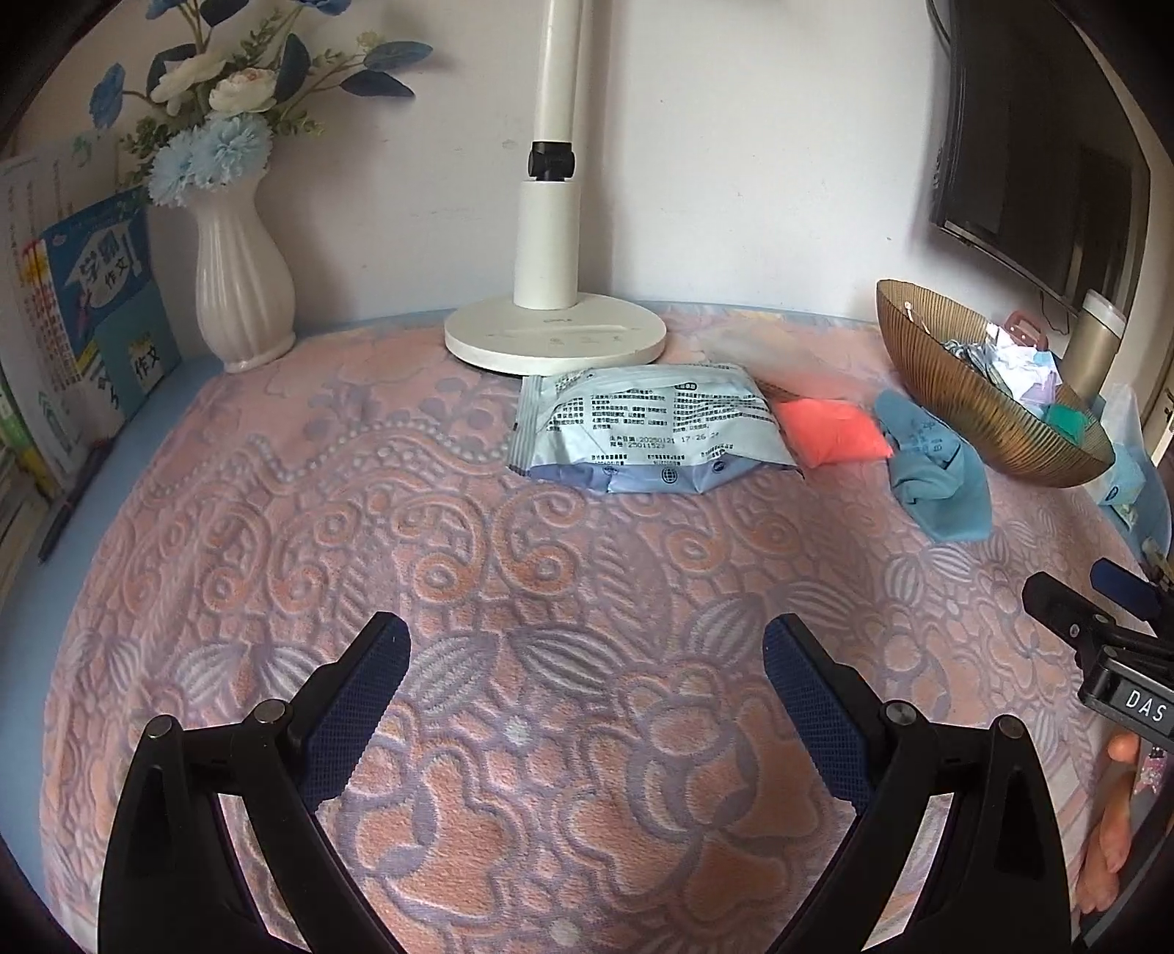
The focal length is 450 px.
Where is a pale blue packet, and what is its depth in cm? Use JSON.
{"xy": [646, 426], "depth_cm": 19.1}
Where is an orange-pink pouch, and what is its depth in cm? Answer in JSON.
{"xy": [830, 434], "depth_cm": 21.8}
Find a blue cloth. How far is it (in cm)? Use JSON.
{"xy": [932, 470], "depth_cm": 19.9}
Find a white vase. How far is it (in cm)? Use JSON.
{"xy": [239, 294], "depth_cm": 25.0}
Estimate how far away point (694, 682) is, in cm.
13.7
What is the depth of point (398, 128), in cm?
25.6
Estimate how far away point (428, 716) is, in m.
0.12
